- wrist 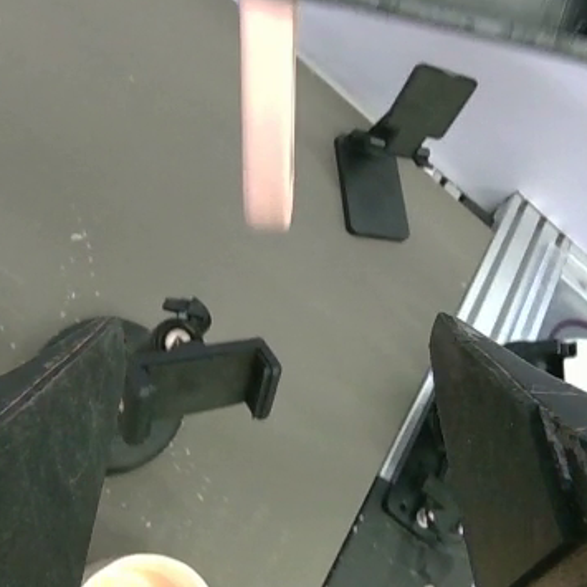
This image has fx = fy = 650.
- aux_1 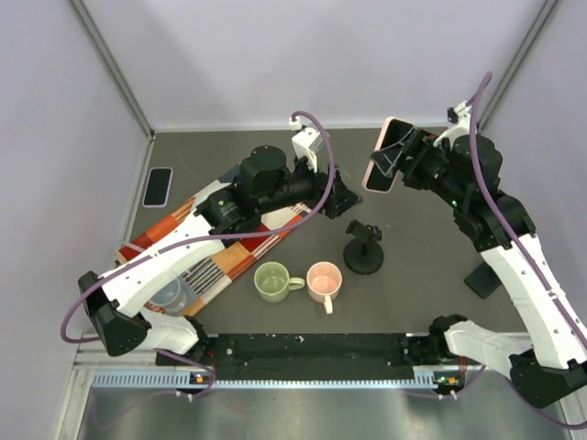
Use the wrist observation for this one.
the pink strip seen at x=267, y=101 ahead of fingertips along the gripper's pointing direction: 1.6 in.
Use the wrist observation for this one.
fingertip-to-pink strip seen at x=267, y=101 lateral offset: Left by 0.1 in.
